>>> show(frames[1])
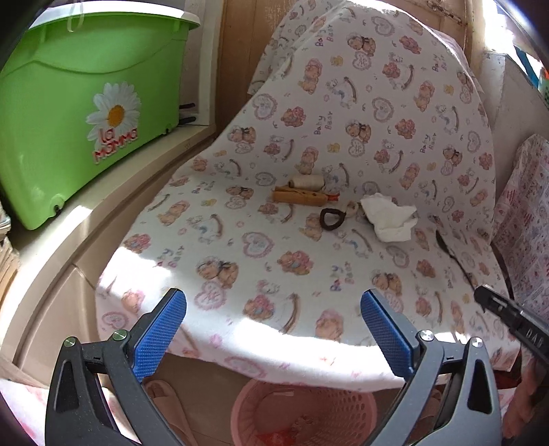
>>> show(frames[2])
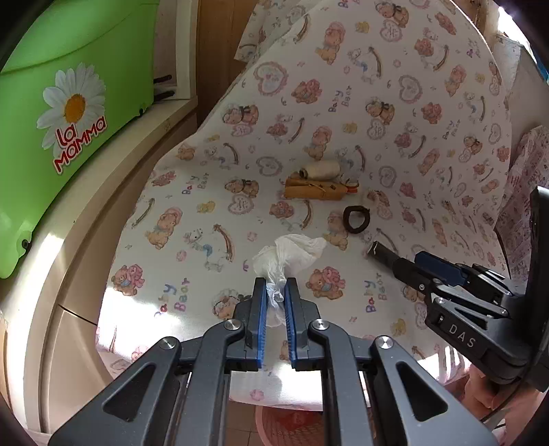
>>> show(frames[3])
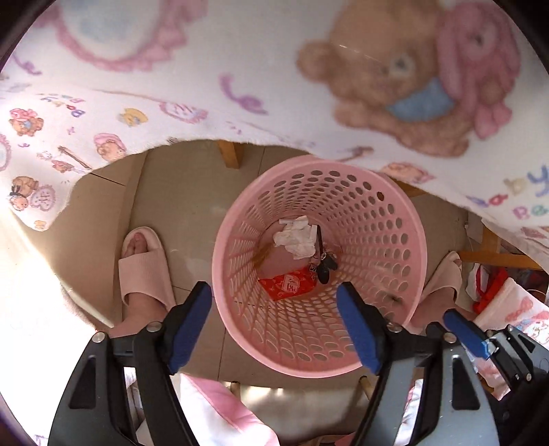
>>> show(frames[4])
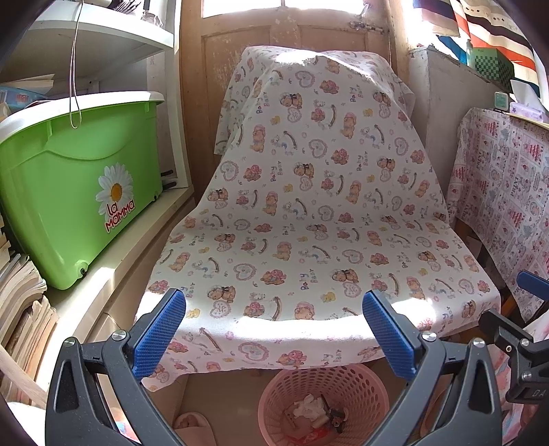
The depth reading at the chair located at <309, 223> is 40.8 cm.
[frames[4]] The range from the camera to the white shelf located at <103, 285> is 23.7 cm.
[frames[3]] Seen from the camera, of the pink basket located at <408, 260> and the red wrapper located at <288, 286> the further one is the red wrapper.
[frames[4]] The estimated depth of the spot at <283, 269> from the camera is 30.1 cm.
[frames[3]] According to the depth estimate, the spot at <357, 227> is 32.4 cm from the camera.
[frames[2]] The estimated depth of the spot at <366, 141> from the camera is 23.6 cm.
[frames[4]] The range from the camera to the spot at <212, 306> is 24.4 cm.
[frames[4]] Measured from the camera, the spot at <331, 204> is 41.3 cm away.
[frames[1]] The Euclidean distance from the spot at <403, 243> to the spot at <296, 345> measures 19.8 cm.
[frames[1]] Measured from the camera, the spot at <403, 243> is 24.2 cm away.
